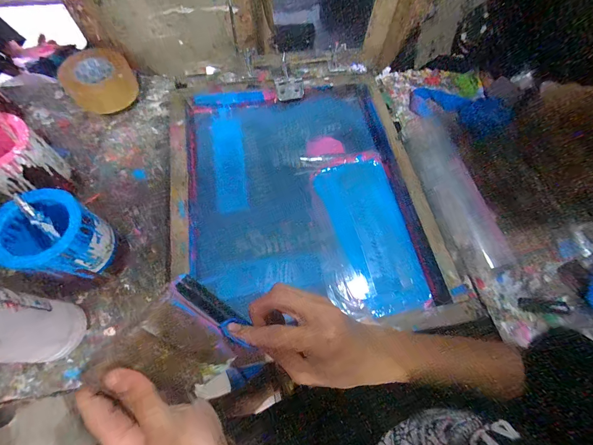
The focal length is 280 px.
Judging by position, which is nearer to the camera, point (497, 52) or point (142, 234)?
point (142, 234)

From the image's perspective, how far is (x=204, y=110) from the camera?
62.7cm

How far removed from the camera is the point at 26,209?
38.2 cm

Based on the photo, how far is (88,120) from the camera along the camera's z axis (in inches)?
23.74

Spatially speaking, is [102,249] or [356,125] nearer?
[102,249]

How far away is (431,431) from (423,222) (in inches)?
12.36

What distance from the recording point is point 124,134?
0.596 m

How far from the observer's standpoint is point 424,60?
81.9 centimetres

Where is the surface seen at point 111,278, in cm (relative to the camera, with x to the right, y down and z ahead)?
(-31.1, 9.5, 46.9)

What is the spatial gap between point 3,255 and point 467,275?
2.256 ft

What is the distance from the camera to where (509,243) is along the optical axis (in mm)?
517

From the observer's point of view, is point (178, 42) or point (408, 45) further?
point (408, 45)

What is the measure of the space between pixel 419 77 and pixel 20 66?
1127 millimetres

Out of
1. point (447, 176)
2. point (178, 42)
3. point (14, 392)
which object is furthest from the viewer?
point (178, 42)

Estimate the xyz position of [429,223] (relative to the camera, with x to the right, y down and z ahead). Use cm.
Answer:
(23.7, 0.3, 49.7)

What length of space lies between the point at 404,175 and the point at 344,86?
0.264 meters

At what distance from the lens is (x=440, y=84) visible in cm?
70.6

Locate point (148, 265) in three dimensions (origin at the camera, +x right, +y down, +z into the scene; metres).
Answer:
(-0.256, 0.075, 0.482)

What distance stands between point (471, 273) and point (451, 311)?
108 millimetres

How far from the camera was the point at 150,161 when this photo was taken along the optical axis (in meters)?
0.573

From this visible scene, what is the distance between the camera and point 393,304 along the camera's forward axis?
1.516ft

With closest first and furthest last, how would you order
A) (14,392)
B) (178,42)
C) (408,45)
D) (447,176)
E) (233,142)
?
1. (14,392)
2. (447,176)
3. (233,142)
4. (178,42)
5. (408,45)

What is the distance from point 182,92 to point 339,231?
44.7 centimetres
